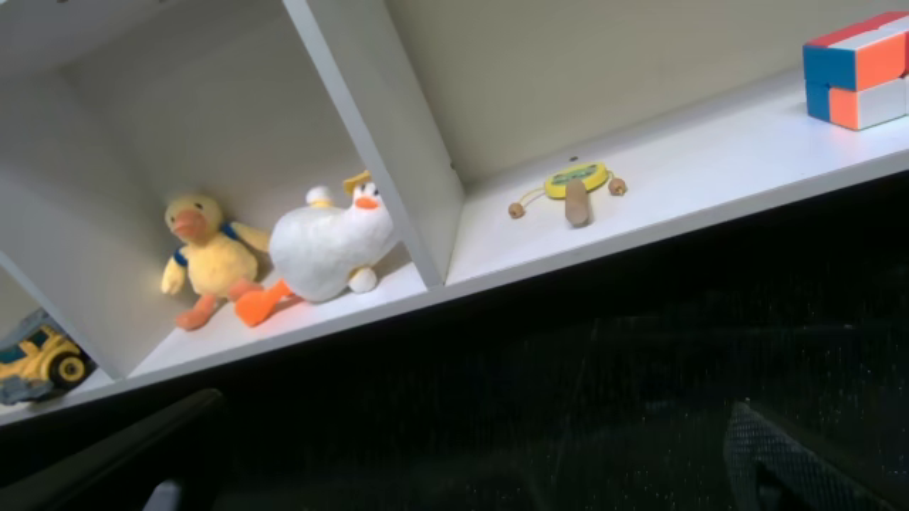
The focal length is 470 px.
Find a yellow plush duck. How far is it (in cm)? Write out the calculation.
Position in the image: (213, 257)
Endpoints: (213, 312), (218, 204)
Size in the image = sqrt((218 - 213)**2 + (312 - 204)**2) = 108 px
Actual size ~ 10.9 cm
Distance from the camera = focal length * actual size / size in the image = 470 * 10.9 / 108 = 47.4 cm
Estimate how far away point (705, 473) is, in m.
0.089
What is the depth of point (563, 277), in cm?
42.5
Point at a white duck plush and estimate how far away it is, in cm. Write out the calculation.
Position in the image: (330, 243)
Endpoints: (295, 211), (325, 300)
Size in the image = sqrt((325 - 295)**2 + (300 - 211)**2) = 94 px
Actual size ~ 7.4 cm
Distance from the camera = focal length * actual size / size in the image = 470 * 7.4 / 94 = 37.0 cm
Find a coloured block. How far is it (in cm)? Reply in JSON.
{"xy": [869, 107], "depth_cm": 27.4}
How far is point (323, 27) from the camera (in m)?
0.259
